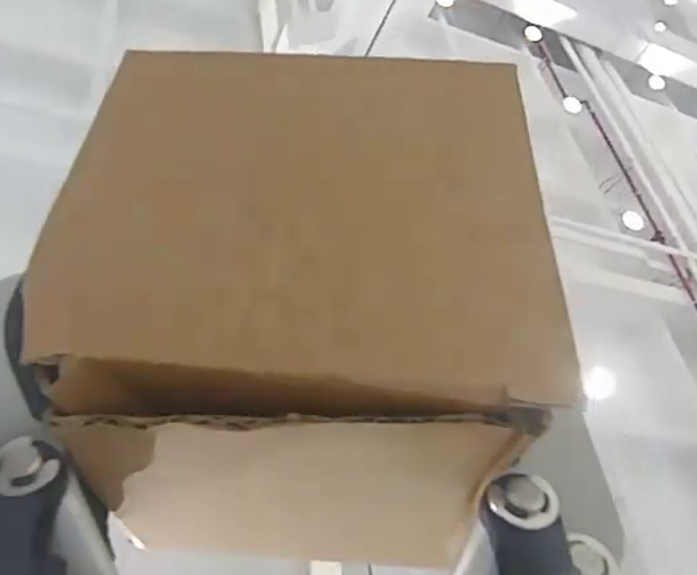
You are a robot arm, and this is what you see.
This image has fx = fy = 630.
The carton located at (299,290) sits 9.0 centimetres from the camera.
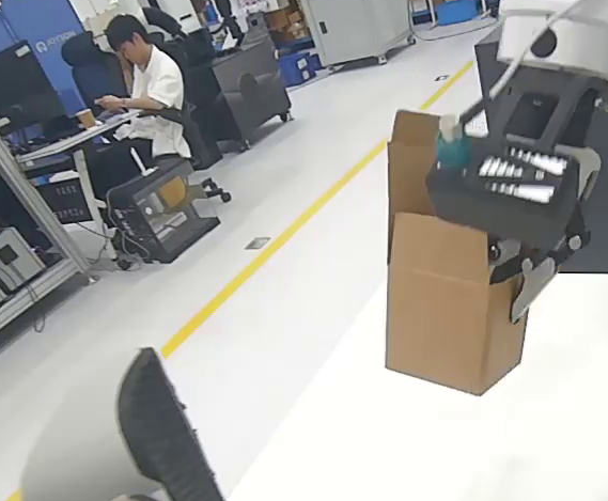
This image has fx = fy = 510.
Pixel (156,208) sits 324.2 centimetres from the camera.
